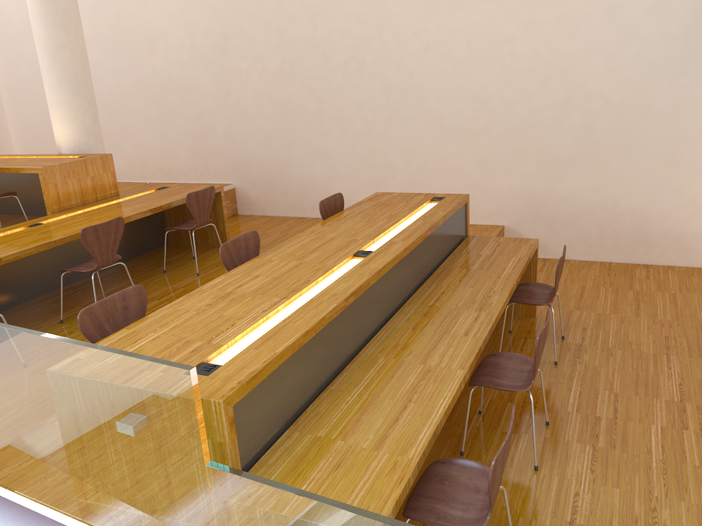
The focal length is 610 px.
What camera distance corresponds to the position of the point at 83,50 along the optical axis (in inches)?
224

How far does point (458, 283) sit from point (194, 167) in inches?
184

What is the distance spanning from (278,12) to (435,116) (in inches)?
78.5

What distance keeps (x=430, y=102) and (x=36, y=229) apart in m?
3.67

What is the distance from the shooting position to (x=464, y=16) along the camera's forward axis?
561 cm

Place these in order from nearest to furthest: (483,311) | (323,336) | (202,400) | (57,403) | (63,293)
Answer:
1. (202,400)
2. (57,403)
3. (323,336)
4. (483,311)
5. (63,293)

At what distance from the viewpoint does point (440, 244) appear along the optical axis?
13.4ft

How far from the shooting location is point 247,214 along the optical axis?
7.28 metres

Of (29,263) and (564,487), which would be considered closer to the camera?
(564,487)

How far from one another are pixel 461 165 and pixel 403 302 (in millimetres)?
2949

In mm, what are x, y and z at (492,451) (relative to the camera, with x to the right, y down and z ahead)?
(712, 949, 3072)

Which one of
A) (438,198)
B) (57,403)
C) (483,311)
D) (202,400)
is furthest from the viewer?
(438,198)

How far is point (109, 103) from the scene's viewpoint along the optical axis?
763cm

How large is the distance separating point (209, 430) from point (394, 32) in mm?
4905

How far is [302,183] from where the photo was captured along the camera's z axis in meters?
6.84

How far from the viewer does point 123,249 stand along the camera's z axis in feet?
18.5

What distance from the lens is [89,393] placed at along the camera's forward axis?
2.04m

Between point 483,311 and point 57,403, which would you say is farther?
point 483,311

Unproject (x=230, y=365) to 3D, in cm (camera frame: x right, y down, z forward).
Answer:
(-42, 36, 214)

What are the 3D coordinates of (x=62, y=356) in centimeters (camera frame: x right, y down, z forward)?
(-97, 31, 205)

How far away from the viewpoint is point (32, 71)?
26.2 feet

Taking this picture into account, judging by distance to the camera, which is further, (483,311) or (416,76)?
(416,76)

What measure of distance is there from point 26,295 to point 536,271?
3911mm
